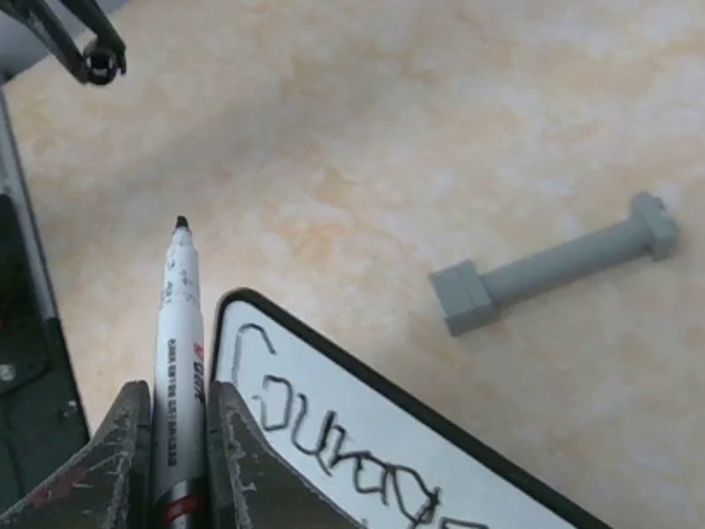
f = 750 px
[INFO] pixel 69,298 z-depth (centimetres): 59.0
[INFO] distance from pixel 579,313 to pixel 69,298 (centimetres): 38.3
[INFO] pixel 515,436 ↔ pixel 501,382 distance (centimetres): 3.4
